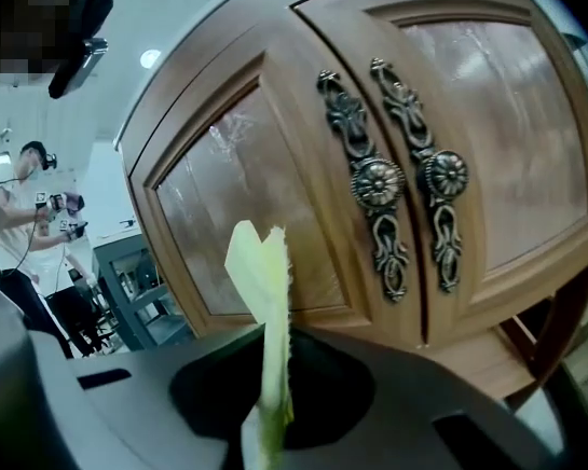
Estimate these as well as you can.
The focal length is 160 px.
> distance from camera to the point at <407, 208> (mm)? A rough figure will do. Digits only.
77
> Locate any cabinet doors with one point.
<247, 180>
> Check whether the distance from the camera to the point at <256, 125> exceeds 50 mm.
yep
